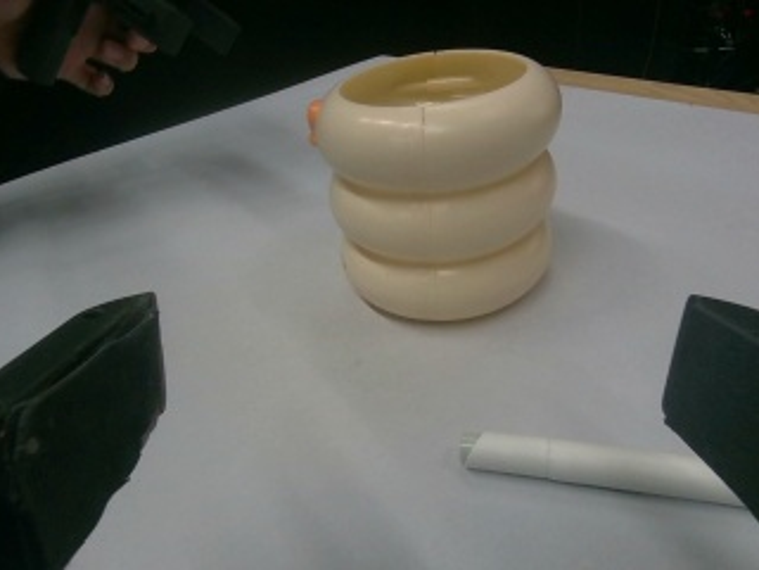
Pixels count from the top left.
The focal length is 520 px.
The vertical direction in the picture that takes the cream ribbed holder at [435, 124] to the white pen-like tube is down.
From the camera's view, relative to the cream ribbed holder at [435, 124], the white pen-like tube is on the right.
